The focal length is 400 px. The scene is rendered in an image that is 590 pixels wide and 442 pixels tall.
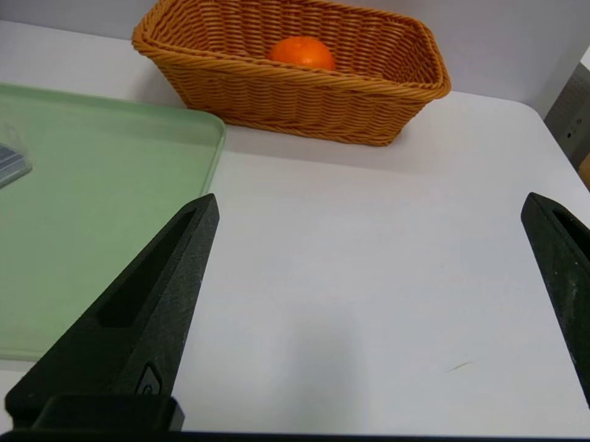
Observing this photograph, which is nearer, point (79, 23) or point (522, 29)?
point (522, 29)

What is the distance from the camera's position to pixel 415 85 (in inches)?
13.91

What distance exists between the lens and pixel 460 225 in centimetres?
35.8

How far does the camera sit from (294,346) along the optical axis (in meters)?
0.265

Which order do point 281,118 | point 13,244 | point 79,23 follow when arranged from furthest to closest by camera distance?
point 79,23 → point 281,118 → point 13,244

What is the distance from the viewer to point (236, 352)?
26.0 cm

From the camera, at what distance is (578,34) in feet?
1.584

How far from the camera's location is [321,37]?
49.4 centimetres

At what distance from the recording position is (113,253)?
304 mm

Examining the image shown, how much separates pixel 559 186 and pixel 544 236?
38.6cm

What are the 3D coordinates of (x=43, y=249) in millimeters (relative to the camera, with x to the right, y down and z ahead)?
(-178, 20, 301)

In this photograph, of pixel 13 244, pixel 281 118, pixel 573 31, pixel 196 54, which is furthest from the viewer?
pixel 573 31

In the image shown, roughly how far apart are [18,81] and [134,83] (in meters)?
0.112

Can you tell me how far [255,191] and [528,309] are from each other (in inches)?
9.85

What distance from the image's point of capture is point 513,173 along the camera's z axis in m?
0.423

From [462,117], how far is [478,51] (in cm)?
9.5

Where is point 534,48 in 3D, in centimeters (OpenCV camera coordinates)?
(31.7, -22.9, 49.6)

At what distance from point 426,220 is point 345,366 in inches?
6.53

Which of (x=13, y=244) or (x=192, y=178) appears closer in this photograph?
(x=13, y=244)

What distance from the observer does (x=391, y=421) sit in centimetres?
23.6

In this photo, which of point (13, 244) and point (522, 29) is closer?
point (13, 244)

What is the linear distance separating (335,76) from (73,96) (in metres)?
0.267

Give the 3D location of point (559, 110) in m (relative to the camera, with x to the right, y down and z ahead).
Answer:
(0.595, -0.249, 0.839)
